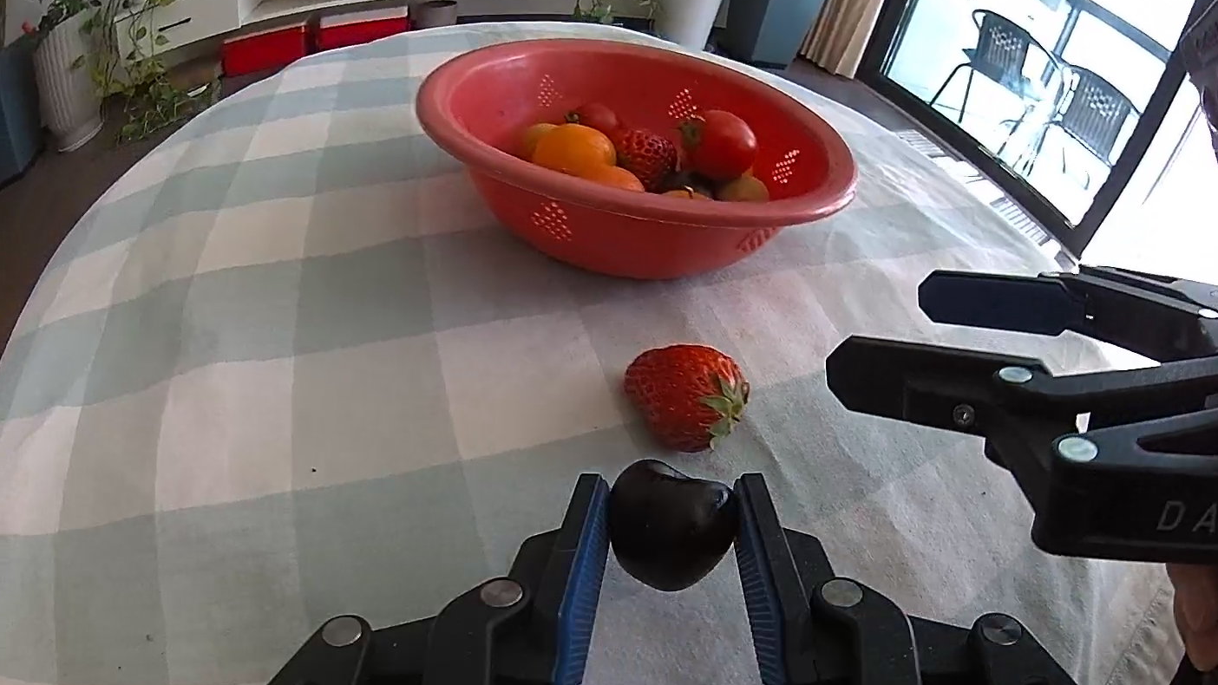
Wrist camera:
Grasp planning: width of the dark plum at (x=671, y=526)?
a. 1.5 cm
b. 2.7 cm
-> b. 2.7 cm
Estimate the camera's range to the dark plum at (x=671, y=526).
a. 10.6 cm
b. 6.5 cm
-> a. 10.6 cm
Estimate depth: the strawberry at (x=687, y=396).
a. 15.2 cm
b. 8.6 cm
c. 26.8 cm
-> a. 15.2 cm
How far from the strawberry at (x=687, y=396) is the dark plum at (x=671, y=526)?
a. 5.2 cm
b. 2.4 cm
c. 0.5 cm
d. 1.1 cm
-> a. 5.2 cm
